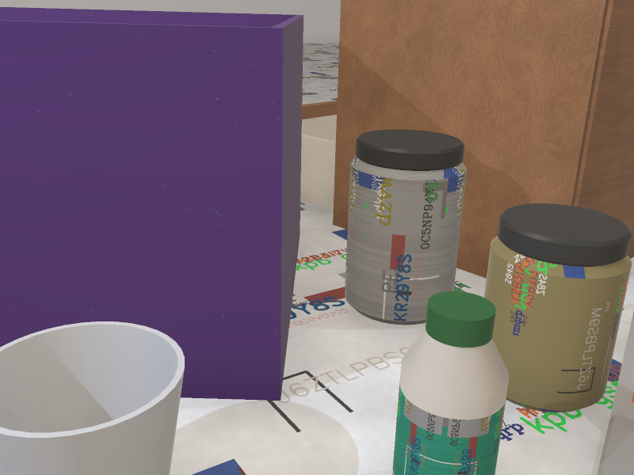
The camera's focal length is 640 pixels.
Taking the spot at pixel (424, 433) as the reference, the jar at (402, 222) is farther away by 17.3 cm.
The spot at pixel (398, 49) sits 59.8 cm from the camera.
The estimated depth of the spot at pixel (429, 456) from the camera is 29.2 cm.
